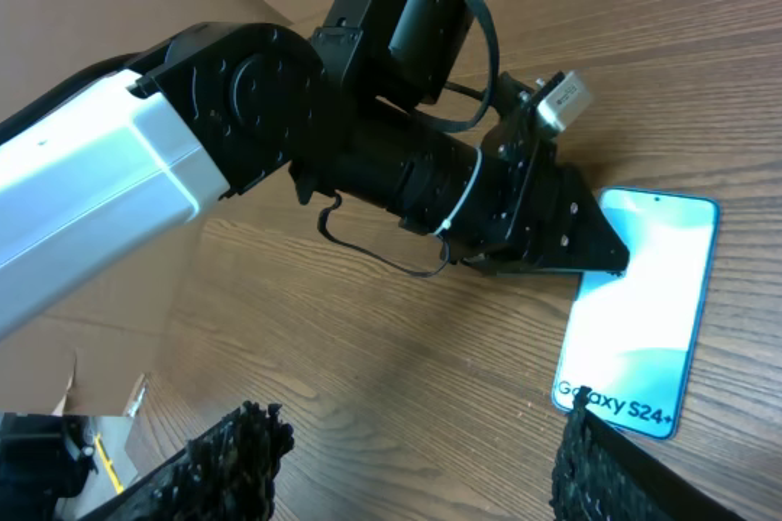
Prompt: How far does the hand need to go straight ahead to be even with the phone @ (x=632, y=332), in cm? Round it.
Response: 20 cm

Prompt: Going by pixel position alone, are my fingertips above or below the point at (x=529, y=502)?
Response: above

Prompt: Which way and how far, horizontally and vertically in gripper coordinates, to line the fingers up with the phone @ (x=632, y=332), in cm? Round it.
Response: right by 14 cm and down by 11 cm

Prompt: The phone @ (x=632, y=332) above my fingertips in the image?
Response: yes

